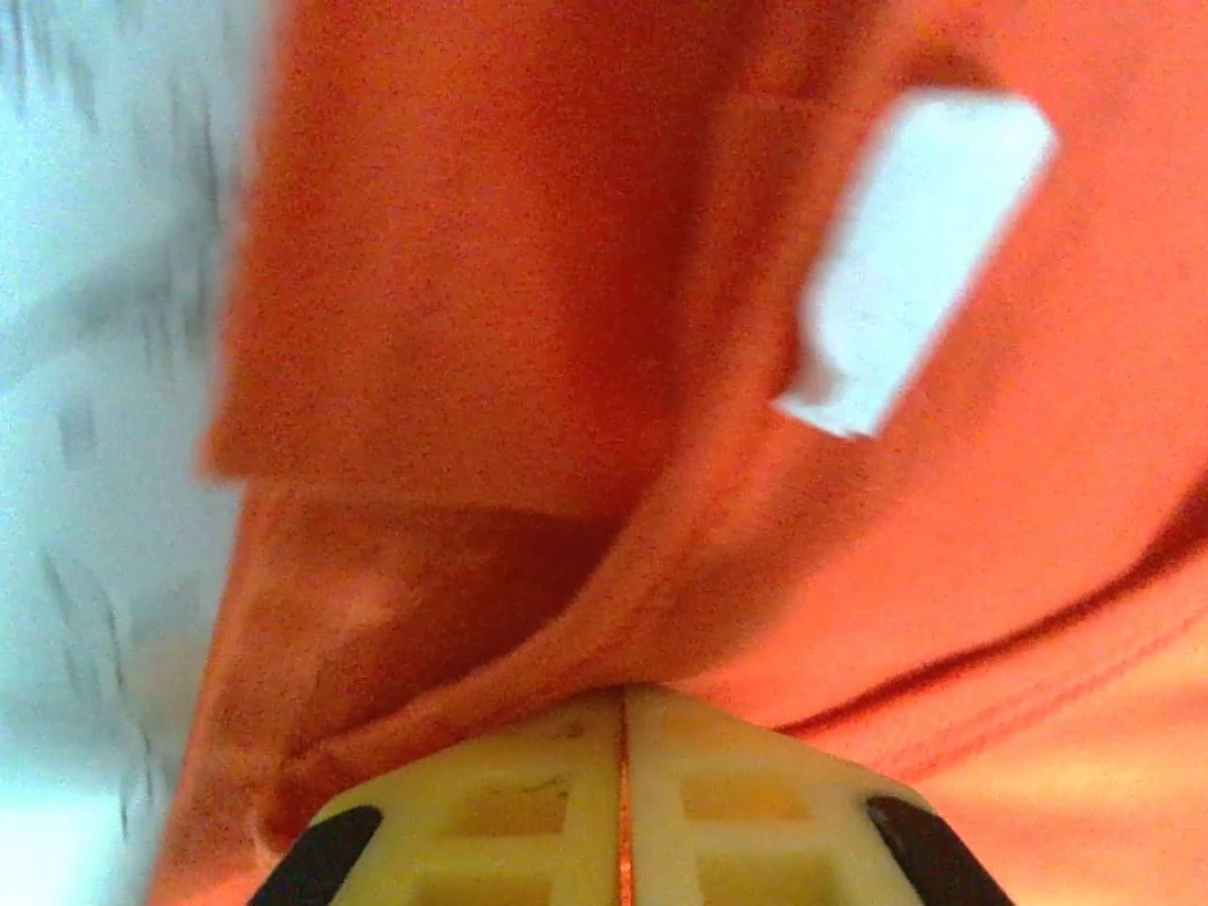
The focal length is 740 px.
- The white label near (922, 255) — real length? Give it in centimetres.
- 3.6 cm
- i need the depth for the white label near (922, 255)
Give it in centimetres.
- 7.4 cm
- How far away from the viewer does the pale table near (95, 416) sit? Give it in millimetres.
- 70 mm
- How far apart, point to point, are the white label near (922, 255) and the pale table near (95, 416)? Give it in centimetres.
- 8.3 cm
